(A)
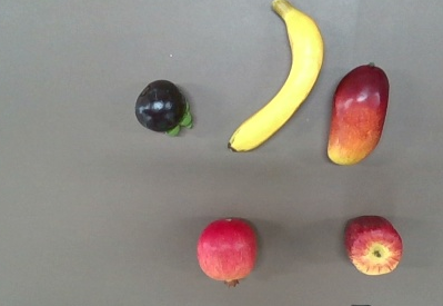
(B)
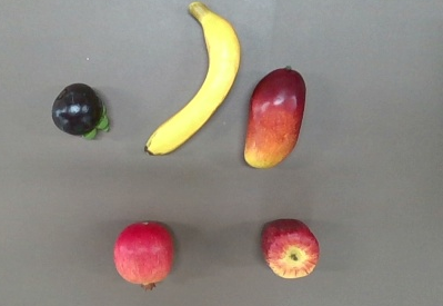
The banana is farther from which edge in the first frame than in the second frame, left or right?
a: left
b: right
a: left
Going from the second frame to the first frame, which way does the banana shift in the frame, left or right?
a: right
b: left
a: right
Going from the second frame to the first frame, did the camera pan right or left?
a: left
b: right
a: left
